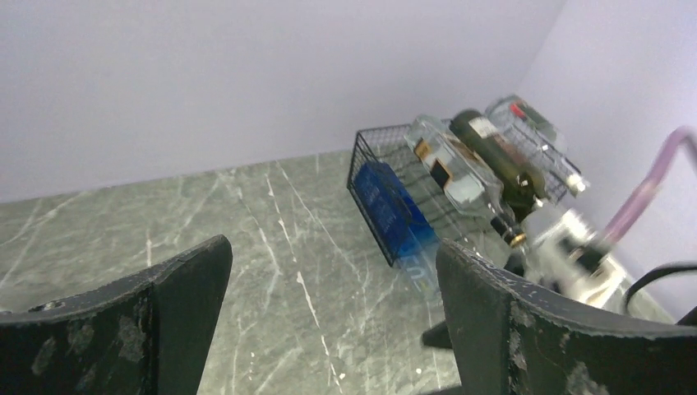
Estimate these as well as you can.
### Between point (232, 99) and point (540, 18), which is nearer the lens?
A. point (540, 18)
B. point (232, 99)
B

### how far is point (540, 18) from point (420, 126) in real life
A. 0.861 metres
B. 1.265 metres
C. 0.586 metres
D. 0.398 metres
D

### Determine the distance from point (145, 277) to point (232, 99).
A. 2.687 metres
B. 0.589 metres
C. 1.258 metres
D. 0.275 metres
B

